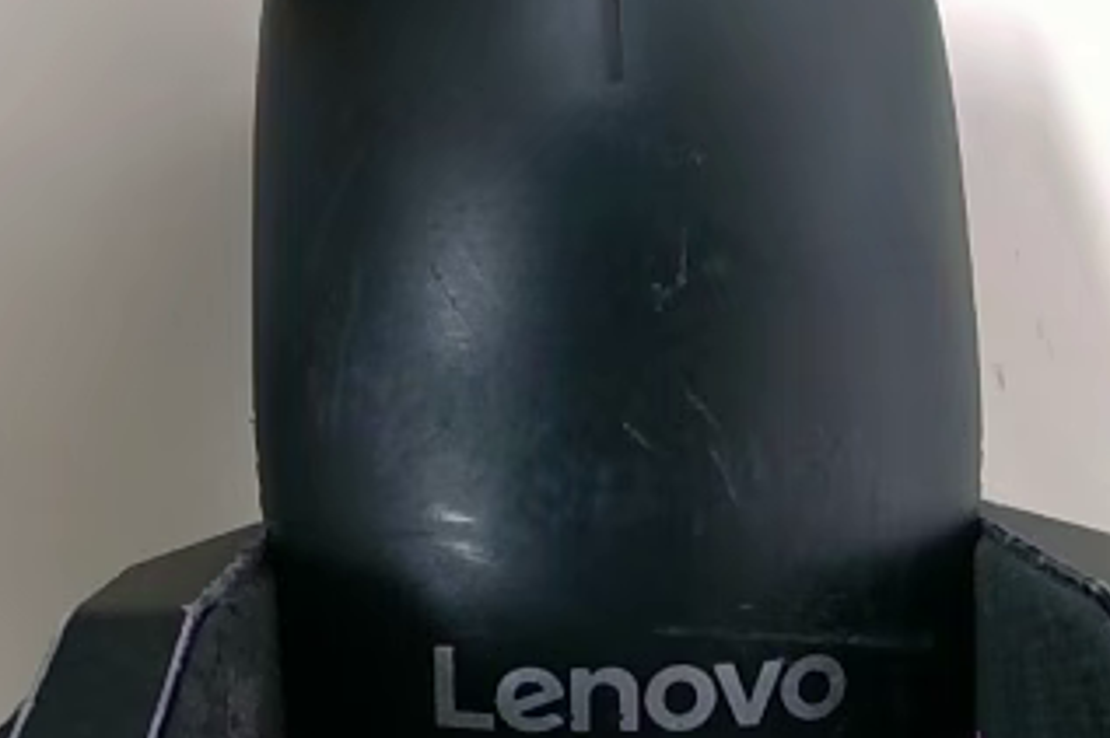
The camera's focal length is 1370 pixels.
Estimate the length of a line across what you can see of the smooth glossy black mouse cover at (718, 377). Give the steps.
True size ~ 5.1 cm
Endpoints: (257, 377), (975, 377)
Size in the image = 975 - 257 = 718 px
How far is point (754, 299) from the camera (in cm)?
8.9
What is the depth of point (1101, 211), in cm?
14.4
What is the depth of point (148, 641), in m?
0.07
